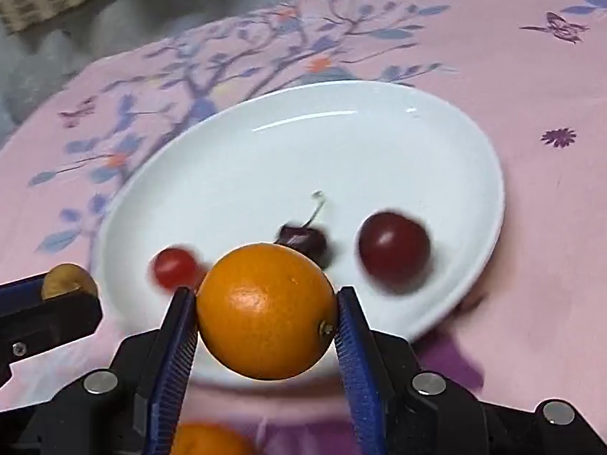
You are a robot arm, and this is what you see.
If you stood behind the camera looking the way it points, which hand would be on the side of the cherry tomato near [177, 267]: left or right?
left
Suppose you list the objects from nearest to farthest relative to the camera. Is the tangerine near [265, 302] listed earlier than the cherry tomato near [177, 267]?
yes
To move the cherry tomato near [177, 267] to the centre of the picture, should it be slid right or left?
right
